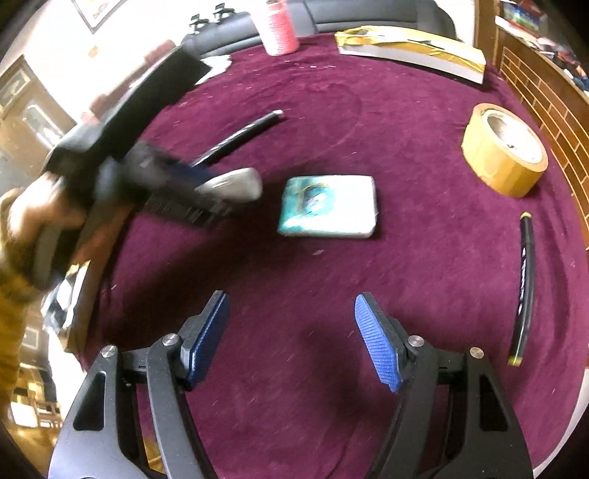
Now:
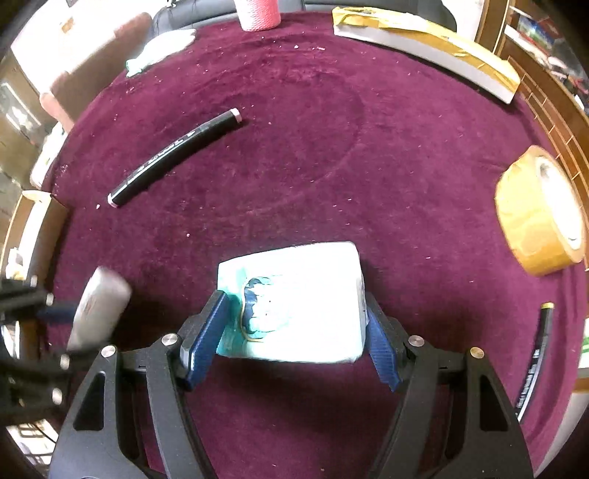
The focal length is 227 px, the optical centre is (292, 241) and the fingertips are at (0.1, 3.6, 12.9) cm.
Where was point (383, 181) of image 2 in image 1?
[375, 142]
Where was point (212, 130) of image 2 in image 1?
[264, 123]
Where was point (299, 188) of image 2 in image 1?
[324, 149]
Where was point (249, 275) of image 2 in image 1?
[309, 184]
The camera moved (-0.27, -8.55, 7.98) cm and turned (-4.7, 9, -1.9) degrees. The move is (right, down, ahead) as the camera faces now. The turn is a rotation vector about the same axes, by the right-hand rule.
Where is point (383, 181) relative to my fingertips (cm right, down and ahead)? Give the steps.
In image 1: (375, 142)
Lens distortion: too large to triangulate
Depth ≈ 14.9 cm
Right of the camera ≈ 6.5 cm
Down from the camera ≈ -4.3 cm
Offset = (right, down, depth) - fingertips = (6.5, -4.3, 14.9) - (0.1, 3.6, 12.9) = (6.4, -7.9, 2.0) cm
Would closing now pinch that exact spot? no
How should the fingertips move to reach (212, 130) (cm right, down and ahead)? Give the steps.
In image 1: (264, 123)
Lens distortion: too large to triangulate
Depth ≈ 17.0 cm
Right of the camera ≈ -6.8 cm
Down from the camera ≈ -9.5 cm
Offset = (right, down, depth) - fingertips = (-6.8, -9.5, 17.0) - (0.1, 3.6, 12.9) = (-6.9, -13.1, 4.1) cm
Would closing now pinch that exact spot? no
